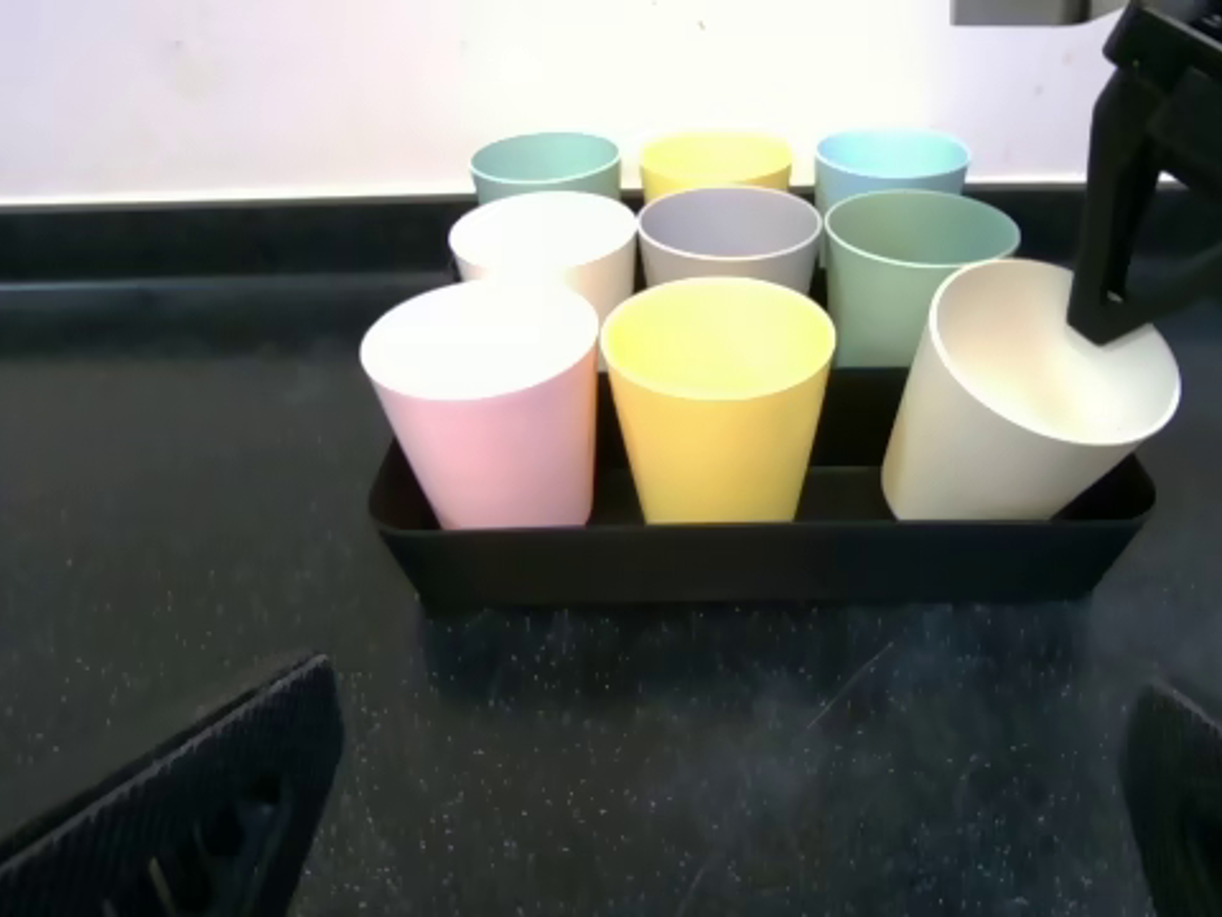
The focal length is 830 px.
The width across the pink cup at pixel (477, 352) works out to 6.5 cm.
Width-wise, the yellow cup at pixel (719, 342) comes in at 6.4 cm.
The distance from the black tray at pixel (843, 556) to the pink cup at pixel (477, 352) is 14.4 cm.
